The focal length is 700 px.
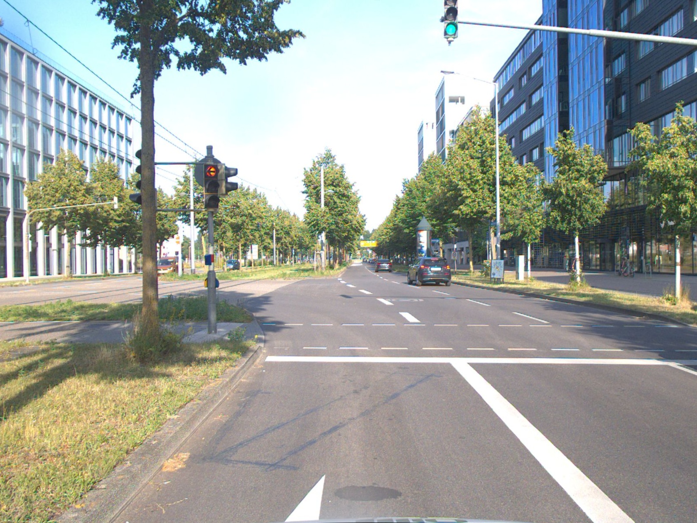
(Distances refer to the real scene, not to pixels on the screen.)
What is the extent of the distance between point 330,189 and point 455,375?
55.6 meters

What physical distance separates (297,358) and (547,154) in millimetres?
20556

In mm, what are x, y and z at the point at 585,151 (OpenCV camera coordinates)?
(9623, -4231, 28164)

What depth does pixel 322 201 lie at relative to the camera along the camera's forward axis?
6043cm

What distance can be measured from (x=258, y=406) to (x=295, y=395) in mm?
725

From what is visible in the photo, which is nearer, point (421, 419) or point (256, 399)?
point (421, 419)

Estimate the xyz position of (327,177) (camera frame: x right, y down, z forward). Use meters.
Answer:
(-1.89, -7.32, 64.09)

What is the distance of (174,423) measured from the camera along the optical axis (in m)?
5.92

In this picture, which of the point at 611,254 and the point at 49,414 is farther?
the point at 611,254

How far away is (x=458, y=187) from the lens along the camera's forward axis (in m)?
43.4

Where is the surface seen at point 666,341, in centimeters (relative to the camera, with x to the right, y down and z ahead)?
(589, 141, 1283)

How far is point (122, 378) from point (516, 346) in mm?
6582

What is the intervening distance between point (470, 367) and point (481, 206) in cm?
3500

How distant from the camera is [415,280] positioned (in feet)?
123

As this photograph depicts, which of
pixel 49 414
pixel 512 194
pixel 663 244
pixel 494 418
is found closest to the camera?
pixel 49 414

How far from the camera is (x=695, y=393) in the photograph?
7944 mm

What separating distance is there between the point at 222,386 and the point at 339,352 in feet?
12.5

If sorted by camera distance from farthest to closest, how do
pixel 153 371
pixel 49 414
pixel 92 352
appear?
pixel 92 352 → pixel 153 371 → pixel 49 414

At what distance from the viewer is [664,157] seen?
60.1 ft

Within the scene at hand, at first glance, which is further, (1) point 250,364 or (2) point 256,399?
(1) point 250,364

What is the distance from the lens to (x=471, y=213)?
4433 centimetres

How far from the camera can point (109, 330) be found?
14.3m

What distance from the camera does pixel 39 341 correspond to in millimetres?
12186
